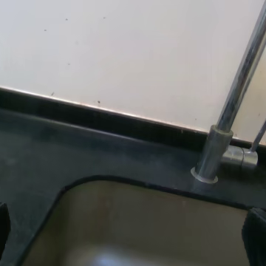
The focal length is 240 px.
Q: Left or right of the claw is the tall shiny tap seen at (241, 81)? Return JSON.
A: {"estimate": "right"}
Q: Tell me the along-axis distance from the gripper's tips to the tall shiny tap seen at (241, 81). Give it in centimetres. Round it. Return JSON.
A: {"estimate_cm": 28}
